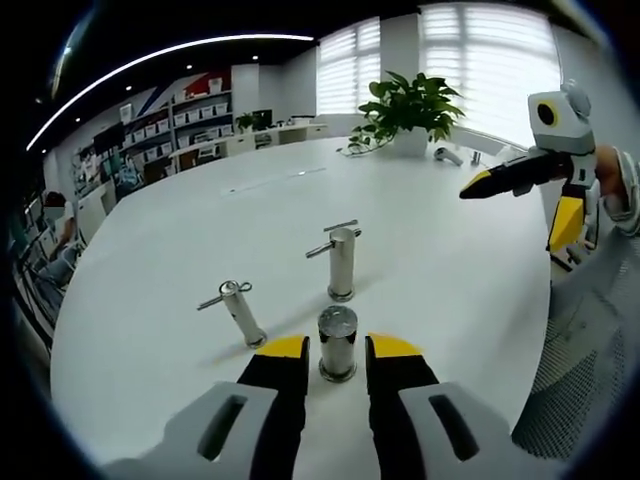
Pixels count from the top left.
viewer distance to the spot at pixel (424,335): 15.3 cm
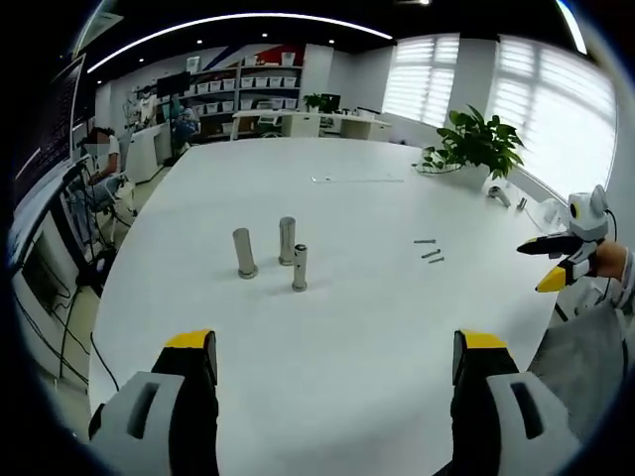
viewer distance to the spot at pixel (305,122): 256.6 cm
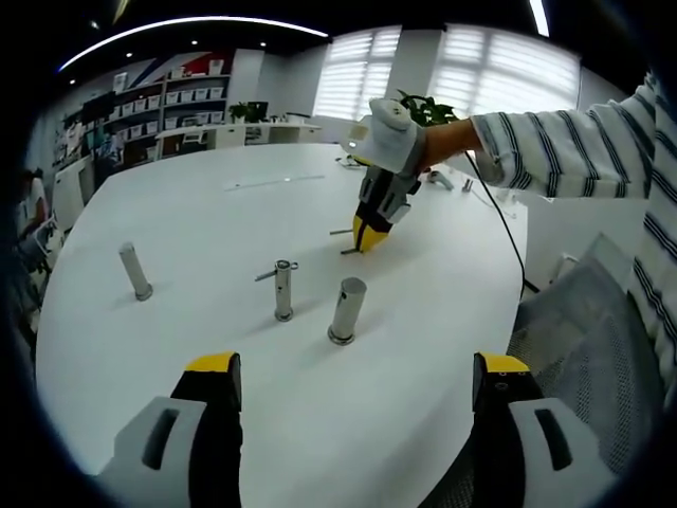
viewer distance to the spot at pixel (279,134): 320.5 cm
